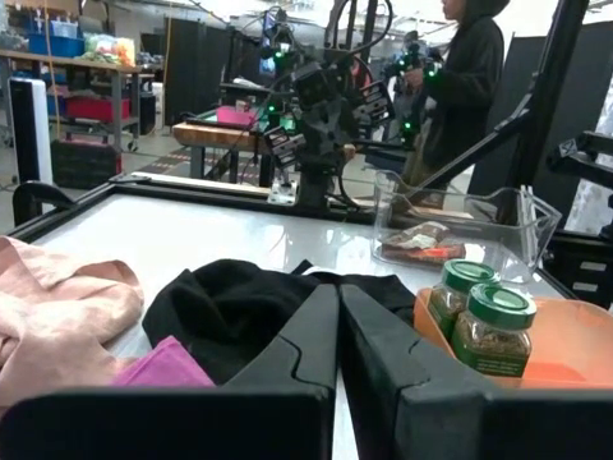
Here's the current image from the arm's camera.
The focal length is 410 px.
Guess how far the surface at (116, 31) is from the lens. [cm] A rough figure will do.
The depth is 463 centimetres.
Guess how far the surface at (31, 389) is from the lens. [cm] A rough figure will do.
The depth is 27 centimetres.
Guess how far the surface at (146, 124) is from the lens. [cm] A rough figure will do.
The depth is 523 centimetres.
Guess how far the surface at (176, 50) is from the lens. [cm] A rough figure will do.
The depth is 471 centimetres.
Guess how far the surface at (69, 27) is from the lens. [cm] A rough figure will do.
The depth is 434 centimetres.
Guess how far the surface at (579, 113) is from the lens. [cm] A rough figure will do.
The depth is 297 centimetres.
